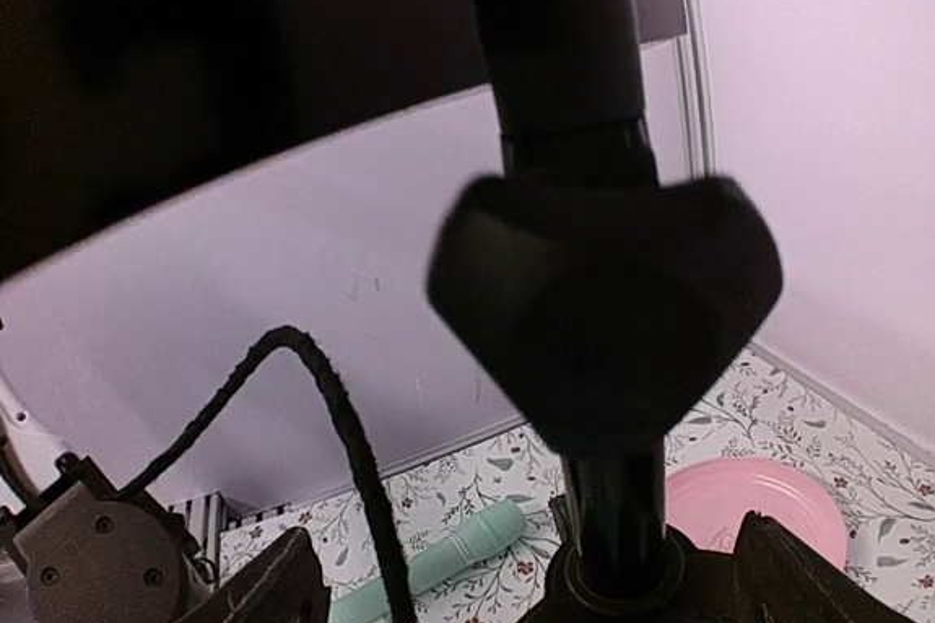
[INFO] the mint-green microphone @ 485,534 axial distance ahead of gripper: 26 cm
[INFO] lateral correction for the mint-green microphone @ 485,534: left
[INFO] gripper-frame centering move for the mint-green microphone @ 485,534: left by 3 cm / down by 32 cm
